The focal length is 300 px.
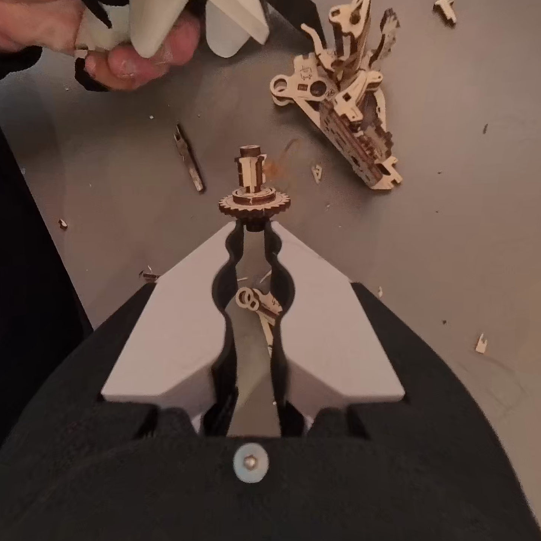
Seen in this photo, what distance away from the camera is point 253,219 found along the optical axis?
0.14m

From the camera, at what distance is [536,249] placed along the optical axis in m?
0.16

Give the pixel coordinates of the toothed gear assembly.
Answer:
(253,189)

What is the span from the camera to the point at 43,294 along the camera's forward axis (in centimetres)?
24.2

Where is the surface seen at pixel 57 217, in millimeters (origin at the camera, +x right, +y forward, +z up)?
(-192, 258, 48)

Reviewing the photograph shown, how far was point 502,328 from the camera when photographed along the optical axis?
163 millimetres

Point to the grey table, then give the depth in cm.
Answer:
(480,204), 16.5 cm

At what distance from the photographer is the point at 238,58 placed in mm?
205

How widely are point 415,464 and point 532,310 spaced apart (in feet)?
0.49

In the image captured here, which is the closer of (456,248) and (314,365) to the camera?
(314,365)

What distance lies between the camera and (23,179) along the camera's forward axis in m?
0.28

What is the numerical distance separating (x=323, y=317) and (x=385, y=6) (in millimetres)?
202

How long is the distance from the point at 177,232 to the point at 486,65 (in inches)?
8.32

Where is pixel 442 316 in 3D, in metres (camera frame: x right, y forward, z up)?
(0.092, 0.171, -0.024)

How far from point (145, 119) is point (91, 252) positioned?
118 millimetres

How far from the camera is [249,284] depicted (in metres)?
0.20

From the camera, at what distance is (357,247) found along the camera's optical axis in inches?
7.25

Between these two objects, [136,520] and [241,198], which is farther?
[241,198]
